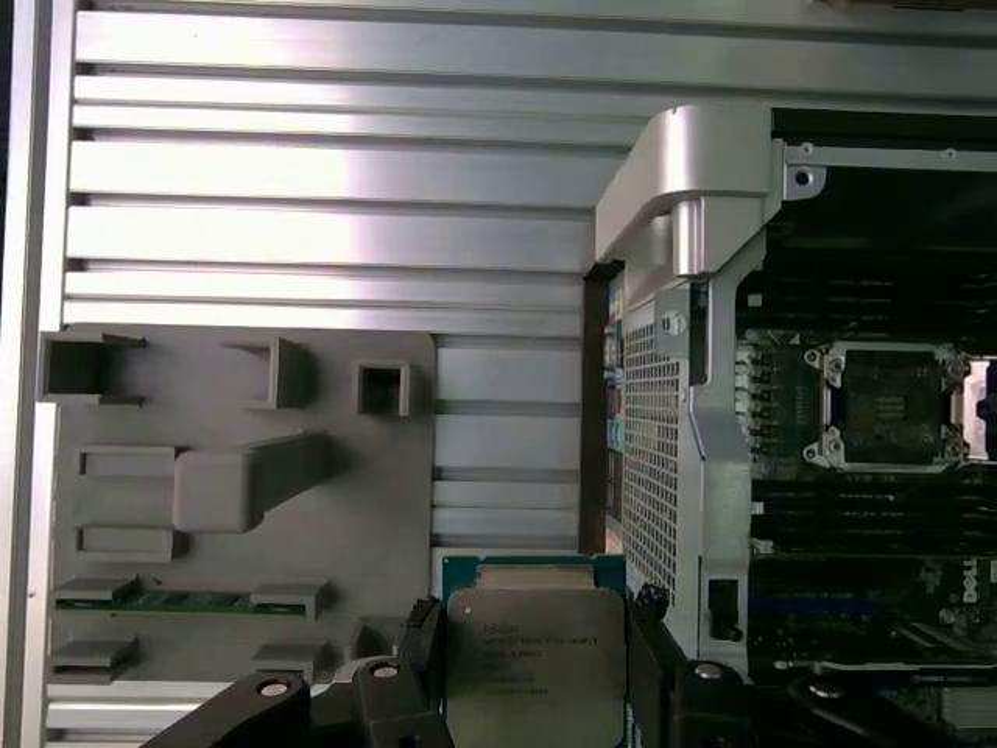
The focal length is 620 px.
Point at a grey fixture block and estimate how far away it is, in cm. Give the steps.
Location: (226, 490)
Endpoints: (246, 447), (258, 524)
Apparent span = sqrt((258 - 246)**2 + (524 - 447)**2) = 78 px
Real span ~ 2.9 cm
Distance from the camera = focal length * real span / apparent span = 620 * 2.9 / 78 = 23.1 cm
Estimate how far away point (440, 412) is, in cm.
37.0
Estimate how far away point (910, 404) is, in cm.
35.5
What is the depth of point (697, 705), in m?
0.099
